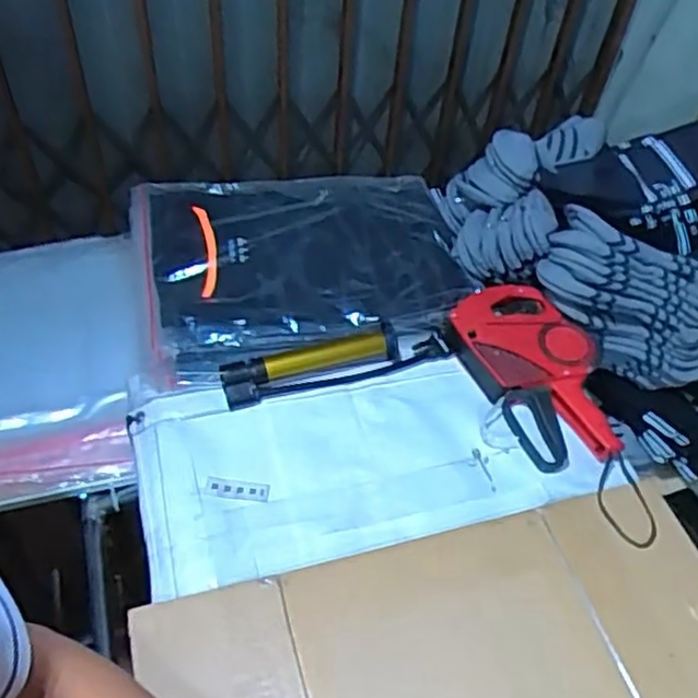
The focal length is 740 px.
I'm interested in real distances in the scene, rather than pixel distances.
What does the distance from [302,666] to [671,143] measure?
2.953 feet

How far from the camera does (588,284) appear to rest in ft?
2.598

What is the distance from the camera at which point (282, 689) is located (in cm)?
58.2

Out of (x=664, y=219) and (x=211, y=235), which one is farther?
(x=664, y=219)

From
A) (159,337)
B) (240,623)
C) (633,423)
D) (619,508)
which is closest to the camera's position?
(240,623)

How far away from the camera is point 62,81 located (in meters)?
1.540

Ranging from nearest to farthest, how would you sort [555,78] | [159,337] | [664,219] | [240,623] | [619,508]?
[240,623], [619,508], [159,337], [664,219], [555,78]

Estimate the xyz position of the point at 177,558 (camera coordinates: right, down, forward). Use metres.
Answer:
(-0.151, 0.185, 0.652)

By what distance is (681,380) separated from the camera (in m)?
0.875

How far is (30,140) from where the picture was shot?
1.665 m

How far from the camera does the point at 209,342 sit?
77.5cm

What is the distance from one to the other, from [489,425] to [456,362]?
0.302ft

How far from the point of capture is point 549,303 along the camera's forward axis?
32.80 inches

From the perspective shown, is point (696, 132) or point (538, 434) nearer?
point (538, 434)

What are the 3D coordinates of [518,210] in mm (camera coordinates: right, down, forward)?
(197, -161, 858)

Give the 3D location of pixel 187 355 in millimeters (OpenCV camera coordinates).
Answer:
(-171, 6, 780)

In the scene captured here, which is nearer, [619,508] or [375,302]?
[619,508]

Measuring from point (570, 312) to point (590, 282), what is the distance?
4.6 cm

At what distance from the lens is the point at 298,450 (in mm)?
739

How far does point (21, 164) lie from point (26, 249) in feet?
2.545

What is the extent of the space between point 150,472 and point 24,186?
1.333m

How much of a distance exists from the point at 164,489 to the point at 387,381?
0.857 ft

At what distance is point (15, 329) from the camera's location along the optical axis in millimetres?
987
